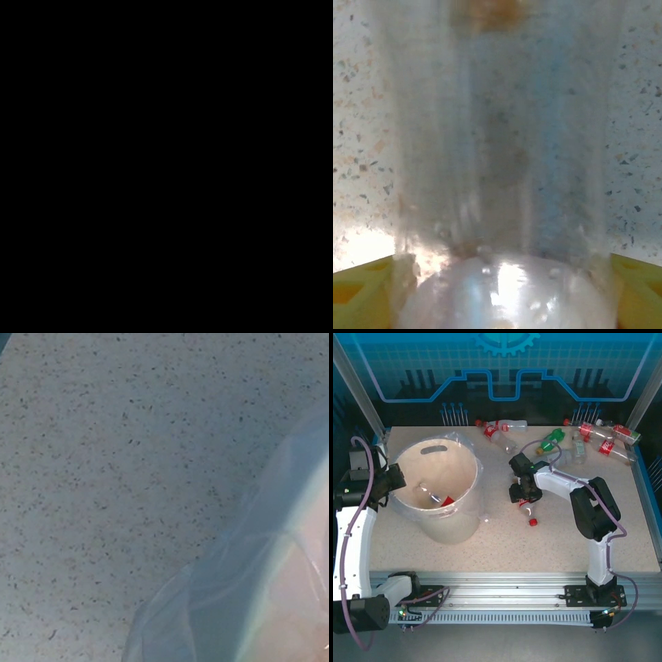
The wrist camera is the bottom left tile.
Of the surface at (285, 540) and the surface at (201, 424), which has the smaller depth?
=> The surface at (285, 540)
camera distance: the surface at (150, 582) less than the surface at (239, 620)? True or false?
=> False
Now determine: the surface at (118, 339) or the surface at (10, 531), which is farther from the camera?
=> The surface at (118, 339)
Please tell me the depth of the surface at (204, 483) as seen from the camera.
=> 405 millimeters
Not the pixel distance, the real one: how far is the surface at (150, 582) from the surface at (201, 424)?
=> 149 millimeters
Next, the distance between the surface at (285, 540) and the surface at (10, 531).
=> 337 millimeters
